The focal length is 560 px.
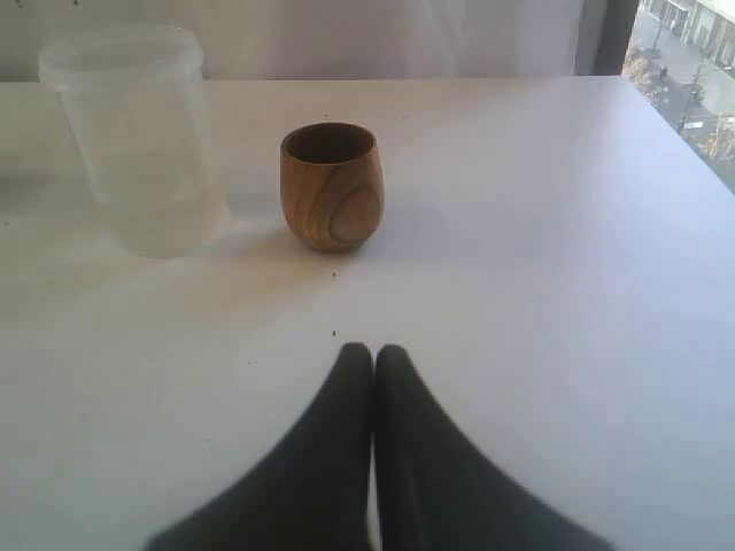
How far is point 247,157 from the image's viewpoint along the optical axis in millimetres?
604

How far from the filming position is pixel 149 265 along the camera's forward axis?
0.45 meters

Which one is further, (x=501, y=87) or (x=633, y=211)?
(x=501, y=87)

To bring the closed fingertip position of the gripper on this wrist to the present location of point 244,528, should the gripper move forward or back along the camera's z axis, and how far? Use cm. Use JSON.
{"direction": "back", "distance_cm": 6.2}

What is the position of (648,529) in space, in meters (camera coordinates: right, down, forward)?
(0.136, 0.135, 0.276)

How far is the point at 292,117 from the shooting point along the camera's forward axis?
0.69m

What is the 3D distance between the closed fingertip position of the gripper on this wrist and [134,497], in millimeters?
233

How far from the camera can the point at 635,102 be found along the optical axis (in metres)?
0.70

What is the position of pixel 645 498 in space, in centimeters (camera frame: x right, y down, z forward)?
(14.1, 12.5, 28.9)

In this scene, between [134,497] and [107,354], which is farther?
[107,354]

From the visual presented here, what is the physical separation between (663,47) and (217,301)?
5.099 feet

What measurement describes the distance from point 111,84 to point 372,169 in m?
0.18

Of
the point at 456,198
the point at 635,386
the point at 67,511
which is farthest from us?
the point at 456,198

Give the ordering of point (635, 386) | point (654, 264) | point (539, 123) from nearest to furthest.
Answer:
point (635, 386)
point (654, 264)
point (539, 123)

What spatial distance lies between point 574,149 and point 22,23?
2.340 ft

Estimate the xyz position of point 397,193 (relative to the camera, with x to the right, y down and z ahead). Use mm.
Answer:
(30, -55, 538)

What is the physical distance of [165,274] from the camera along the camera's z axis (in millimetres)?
444

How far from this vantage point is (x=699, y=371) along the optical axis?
355 millimetres

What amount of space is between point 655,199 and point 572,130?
15.2 centimetres

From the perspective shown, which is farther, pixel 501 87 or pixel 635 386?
pixel 501 87

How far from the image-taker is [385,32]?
755 mm

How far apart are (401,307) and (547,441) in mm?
135

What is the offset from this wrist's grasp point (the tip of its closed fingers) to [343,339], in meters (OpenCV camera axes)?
(-0.017, 0.026, 0.263)

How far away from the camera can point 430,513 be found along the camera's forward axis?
0.06 meters

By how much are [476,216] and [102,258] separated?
1.036 feet

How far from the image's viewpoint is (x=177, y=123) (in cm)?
40.5

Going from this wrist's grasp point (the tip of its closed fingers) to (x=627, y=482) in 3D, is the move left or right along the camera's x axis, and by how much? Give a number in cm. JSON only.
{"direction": "right", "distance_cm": 13.4}
